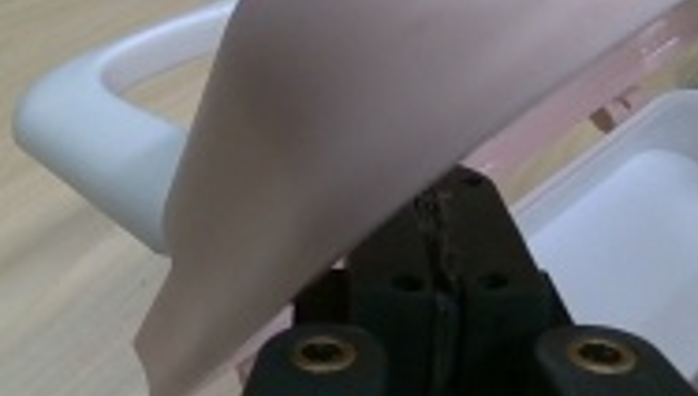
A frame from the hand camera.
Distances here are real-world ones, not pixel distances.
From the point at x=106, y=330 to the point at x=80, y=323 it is 1.1cm.
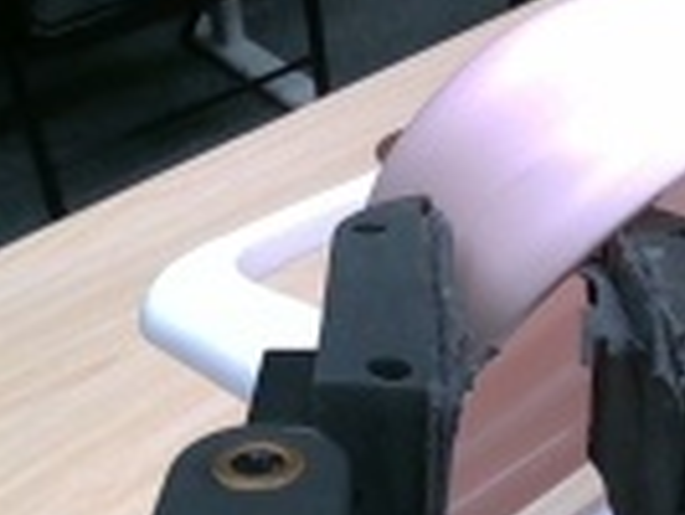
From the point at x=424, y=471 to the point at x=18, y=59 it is 136.5cm.
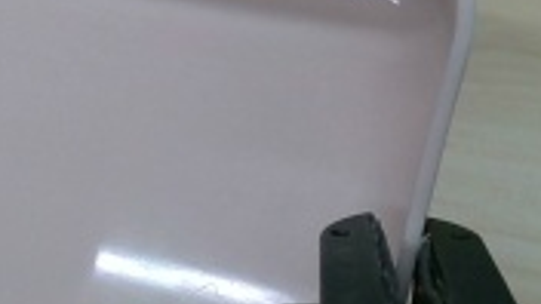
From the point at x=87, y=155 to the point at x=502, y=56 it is 16.5cm.
